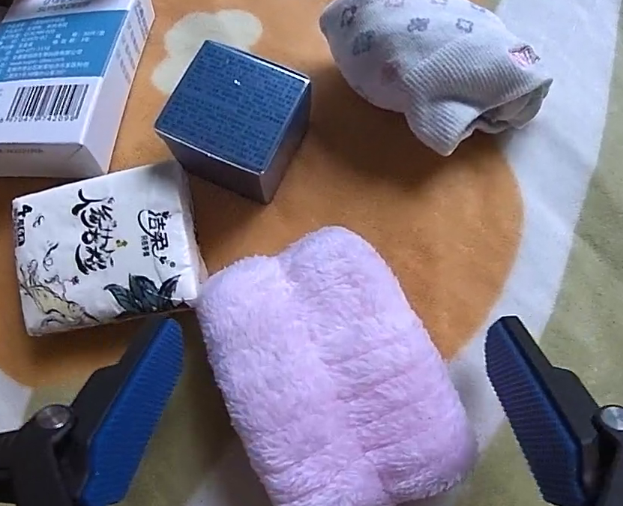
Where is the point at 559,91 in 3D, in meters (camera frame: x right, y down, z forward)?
(0.106, -0.067, 0.167)

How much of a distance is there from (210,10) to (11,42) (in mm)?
87

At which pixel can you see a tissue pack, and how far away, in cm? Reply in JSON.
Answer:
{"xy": [106, 256], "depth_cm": 12.9}

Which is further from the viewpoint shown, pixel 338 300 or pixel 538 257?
pixel 538 257

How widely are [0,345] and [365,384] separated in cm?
13.7

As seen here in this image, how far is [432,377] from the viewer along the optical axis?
3.94 inches

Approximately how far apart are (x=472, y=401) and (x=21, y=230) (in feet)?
0.493

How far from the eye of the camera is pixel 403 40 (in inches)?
5.05

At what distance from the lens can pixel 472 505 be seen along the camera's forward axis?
0.115 m

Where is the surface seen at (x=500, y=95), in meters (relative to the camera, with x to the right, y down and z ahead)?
(0.061, -0.050, 0.134)

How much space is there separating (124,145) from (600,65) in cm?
21.5

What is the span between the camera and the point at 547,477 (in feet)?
0.240

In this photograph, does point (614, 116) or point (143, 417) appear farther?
point (614, 116)

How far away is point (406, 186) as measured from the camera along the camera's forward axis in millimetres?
151

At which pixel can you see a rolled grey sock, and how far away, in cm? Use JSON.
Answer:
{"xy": [430, 66], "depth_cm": 13.0}

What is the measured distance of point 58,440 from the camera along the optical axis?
0.070 meters

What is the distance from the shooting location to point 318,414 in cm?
9.7

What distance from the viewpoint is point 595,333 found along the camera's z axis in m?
0.131

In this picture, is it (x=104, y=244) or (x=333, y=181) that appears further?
(x=333, y=181)

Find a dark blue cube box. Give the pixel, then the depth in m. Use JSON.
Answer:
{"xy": [235, 120], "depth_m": 0.126}

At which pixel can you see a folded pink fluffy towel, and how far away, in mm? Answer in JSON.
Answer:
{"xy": [342, 384], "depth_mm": 99}
